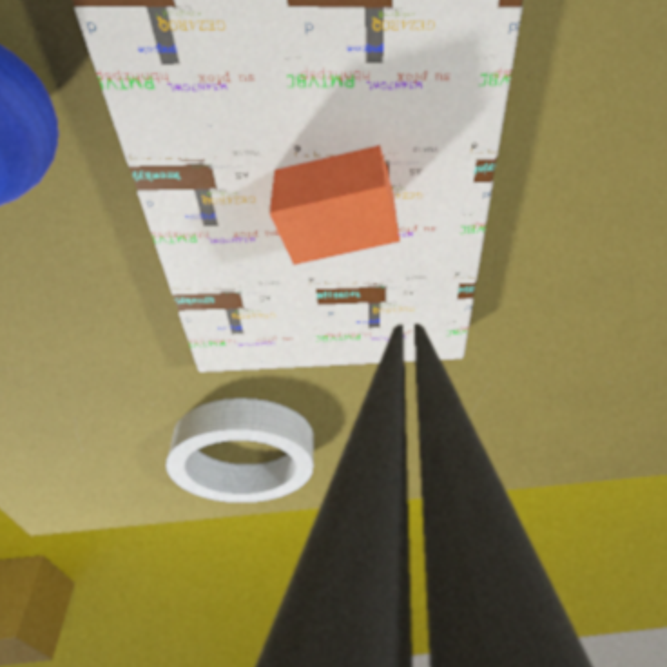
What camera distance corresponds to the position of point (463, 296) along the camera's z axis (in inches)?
11.85

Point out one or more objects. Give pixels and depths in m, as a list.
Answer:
- book (296, 82): 0.215 m
- block (334, 205): 0.221 m

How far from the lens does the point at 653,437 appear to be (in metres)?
0.452

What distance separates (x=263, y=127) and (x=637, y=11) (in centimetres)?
15.6

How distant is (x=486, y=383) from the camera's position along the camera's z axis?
392mm

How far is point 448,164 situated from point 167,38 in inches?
4.63

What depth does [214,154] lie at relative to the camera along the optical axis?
239 millimetres

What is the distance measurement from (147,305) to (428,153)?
0.181 meters

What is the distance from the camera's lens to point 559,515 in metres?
2.581

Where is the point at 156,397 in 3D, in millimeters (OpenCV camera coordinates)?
(-112, 41, 397)

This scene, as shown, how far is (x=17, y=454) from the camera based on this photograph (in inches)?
17.47

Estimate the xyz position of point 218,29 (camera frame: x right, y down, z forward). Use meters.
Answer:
(-0.040, -0.107, 0.202)

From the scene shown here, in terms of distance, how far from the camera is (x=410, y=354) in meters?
0.337

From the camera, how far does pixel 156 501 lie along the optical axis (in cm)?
50.3

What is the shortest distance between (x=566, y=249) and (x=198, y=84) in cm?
20.2
